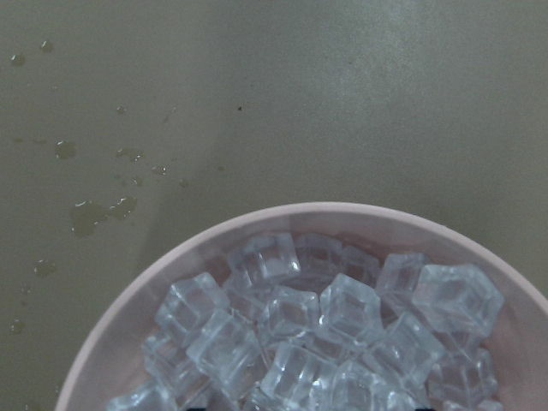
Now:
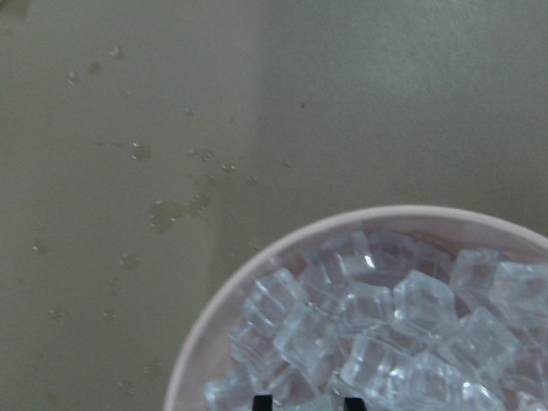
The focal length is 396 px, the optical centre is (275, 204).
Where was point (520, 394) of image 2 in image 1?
[446, 403]
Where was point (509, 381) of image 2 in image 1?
[435, 390]
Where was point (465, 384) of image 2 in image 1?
[390, 394]
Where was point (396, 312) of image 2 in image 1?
[321, 317]
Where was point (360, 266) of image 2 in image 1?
[285, 269]
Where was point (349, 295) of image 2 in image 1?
[274, 301]
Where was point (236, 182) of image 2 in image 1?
[167, 185]
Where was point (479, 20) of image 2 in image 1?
[414, 34]
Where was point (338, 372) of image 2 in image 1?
[259, 384]
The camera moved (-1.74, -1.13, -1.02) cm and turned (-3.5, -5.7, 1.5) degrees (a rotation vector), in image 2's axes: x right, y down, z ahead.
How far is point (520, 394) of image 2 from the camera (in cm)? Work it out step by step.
Same point in image 1: (446, 403)
Lens distortion: small
Corrected for the turn = (446, 403) rotated by (3.5, 5.7, -1.5) degrees = (494, 377)
Parallax in x = 494 - 520 = -26 px
Pixels from centre = 494 - 275 = 219 px
Depth = (focal length · move right - pixels from centre · move ahead) / parallax = (396 · (-1.74) - 219 · (-1.02)) / (-26) = (-689.04 - (-223.38)) / (-26) = -465.66 / (-26) = 17.9 cm
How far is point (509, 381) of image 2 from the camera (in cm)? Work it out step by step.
Same point in image 1: (435, 390)
Lens distortion: small
Corrected for the turn = (435, 390) rotated by (3.5, 5.7, -1.5) degrees = (483, 364)
Parallax in x = 483 - 509 = -26 px
Pixels from centre = 483 - 275 = 208 px
Depth = (focal length · move right - pixels from centre · move ahead) / parallax = (396 · (-1.74) - 208 · (-1.02)) / (-26) = (-689.04 - (-212.16)) / (-26) = -476.88 / (-26) = 18.3 cm
